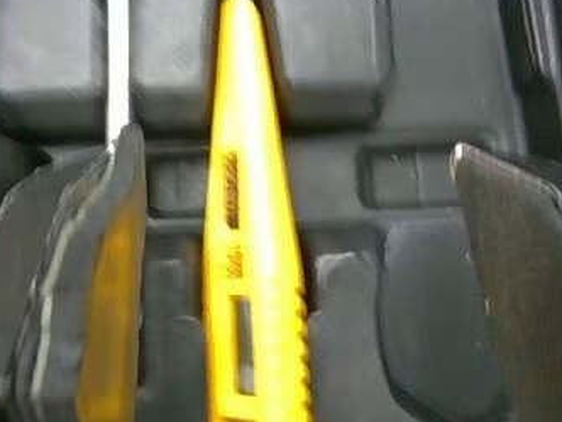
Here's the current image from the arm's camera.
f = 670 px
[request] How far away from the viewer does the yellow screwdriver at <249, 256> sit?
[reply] about 11.2 centimeters
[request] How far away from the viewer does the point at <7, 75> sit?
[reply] about 11.1 centimeters
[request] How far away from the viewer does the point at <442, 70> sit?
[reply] about 12.8 centimeters
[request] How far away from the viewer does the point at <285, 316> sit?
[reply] about 11.2 centimeters
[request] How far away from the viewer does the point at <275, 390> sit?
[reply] about 10.9 centimeters
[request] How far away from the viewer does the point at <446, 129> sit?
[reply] about 12.7 centimeters
